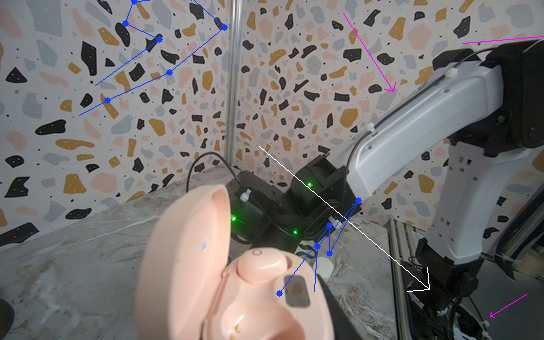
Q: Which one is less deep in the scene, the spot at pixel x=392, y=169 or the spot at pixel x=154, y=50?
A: Pretty sure it's the spot at pixel x=392, y=169.
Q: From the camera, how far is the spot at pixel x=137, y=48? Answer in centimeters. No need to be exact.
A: Roughly 48 centimeters.
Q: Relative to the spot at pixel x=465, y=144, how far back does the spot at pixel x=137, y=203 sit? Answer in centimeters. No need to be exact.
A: Something like 28 centimeters.
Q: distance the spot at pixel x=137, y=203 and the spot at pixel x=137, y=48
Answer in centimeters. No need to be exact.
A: I'd say 39 centimeters.
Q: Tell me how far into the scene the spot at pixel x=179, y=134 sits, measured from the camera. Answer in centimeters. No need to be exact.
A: Looks like 68 centimeters.
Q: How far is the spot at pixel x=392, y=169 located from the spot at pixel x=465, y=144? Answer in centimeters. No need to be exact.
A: The distance is about 15 centimeters.
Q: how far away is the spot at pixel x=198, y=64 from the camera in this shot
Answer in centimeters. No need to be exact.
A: Roughly 66 centimeters from the viewpoint.
